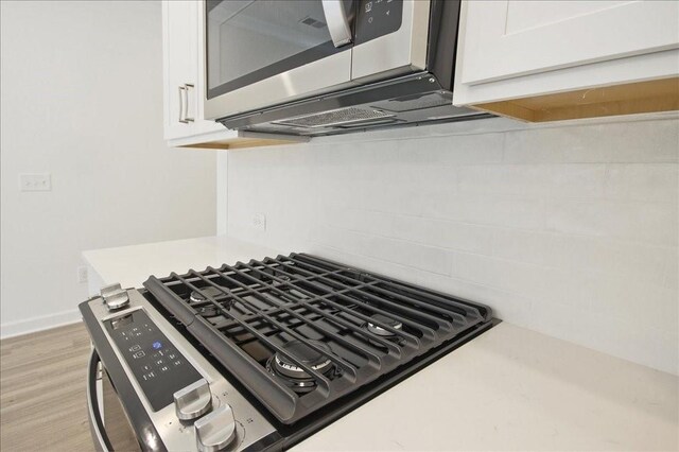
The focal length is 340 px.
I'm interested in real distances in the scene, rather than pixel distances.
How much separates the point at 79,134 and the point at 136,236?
804mm

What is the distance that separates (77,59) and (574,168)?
2950 millimetres

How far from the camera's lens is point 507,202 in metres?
0.76

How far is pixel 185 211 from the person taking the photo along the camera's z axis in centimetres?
292

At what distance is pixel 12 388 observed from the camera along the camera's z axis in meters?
1.73

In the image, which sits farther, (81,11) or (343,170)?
(81,11)

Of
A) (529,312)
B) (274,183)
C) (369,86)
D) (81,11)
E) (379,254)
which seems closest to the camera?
(369,86)

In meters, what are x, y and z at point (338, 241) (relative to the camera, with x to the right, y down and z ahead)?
(0.00, 0.05, 1.16)

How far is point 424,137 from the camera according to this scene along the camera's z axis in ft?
2.94

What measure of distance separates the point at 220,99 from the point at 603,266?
0.95 m

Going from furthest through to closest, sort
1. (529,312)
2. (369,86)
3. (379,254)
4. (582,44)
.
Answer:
1. (379,254)
2. (529,312)
3. (369,86)
4. (582,44)

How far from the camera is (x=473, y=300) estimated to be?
0.83m

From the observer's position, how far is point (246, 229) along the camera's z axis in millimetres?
1619

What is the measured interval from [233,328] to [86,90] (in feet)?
8.38

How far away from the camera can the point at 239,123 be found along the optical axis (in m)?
0.97

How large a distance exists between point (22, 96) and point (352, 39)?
265 centimetres

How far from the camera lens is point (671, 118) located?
22.2 inches

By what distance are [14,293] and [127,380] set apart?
2518mm

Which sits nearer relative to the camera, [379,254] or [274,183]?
[379,254]

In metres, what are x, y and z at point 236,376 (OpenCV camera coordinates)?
(-0.15, 0.22, 0.51)

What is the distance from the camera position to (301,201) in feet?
4.27

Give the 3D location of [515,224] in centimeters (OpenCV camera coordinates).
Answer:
(38, 0, 75)
